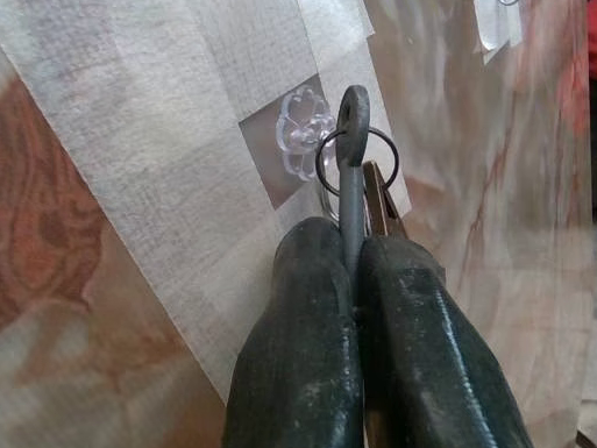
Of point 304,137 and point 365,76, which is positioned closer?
point 304,137

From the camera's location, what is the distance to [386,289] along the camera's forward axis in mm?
71

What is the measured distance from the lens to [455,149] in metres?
0.198

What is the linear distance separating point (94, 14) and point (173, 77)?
1.6 centimetres

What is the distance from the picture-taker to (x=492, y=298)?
0.835 feet

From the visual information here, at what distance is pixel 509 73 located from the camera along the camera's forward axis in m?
0.263

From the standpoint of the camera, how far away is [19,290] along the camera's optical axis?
70 millimetres

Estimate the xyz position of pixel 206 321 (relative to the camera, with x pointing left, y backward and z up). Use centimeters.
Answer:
(1.8, -9.6, -2.0)

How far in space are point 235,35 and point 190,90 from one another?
0.058 ft

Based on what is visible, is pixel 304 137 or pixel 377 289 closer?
pixel 377 289

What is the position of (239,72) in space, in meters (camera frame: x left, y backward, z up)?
(0.012, -0.099, 0.032)

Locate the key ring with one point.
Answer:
(396,156)

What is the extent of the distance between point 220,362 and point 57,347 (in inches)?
1.34

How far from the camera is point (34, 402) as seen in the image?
7.2 centimetres

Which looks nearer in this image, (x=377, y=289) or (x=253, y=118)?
(x=377, y=289)

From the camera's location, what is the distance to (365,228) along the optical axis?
0.346 ft

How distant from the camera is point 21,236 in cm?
7.0

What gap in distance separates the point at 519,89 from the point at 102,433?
0.288 meters
